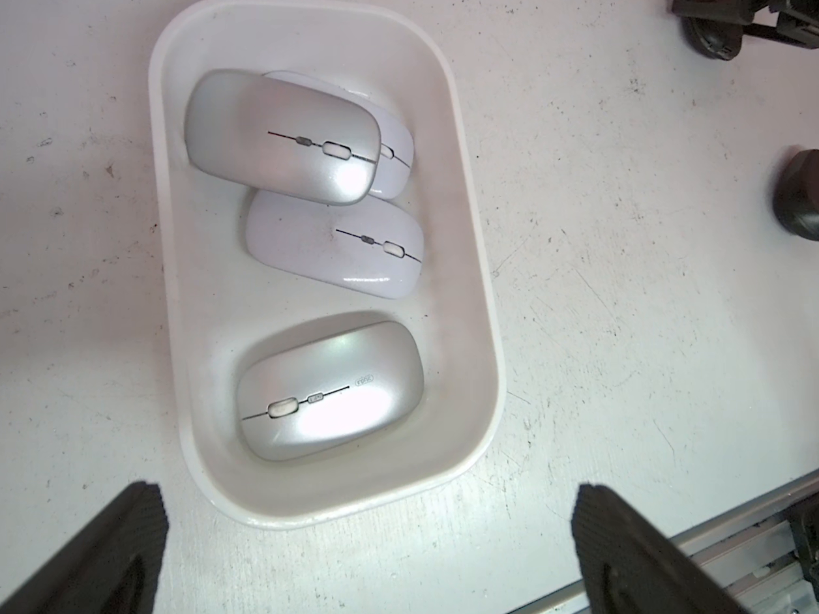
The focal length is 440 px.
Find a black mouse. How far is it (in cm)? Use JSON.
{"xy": [814, 184], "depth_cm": 39.9}
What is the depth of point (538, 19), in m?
0.369
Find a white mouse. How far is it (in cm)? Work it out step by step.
Location: (357, 246)
Edges: (248, 213), (423, 259)
Apparent size = sqrt((423 - 248)^2 + (259 - 213)^2) = 181 px
True size ≈ 11.0 cm
Distance = focal length * true size / apparent size = 440 * 11.0 / 181 = 26.7 cm
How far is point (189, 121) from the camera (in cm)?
24.8
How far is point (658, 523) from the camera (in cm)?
32.5
